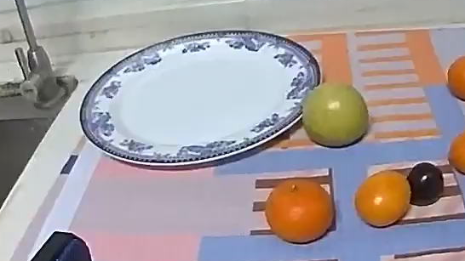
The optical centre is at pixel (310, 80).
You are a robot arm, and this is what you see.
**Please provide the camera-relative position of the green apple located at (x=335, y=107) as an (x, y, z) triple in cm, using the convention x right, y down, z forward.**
(2.0, 1.3, 37.9)

